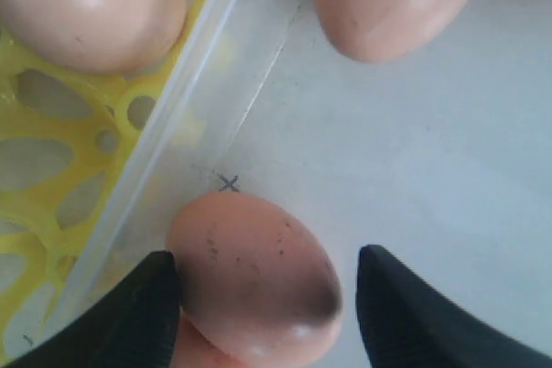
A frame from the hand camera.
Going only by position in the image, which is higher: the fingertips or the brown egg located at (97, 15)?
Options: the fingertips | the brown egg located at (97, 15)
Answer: the brown egg located at (97, 15)
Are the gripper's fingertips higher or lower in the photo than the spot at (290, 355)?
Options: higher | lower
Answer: higher
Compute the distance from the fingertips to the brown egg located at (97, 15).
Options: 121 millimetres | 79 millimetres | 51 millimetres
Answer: 79 millimetres
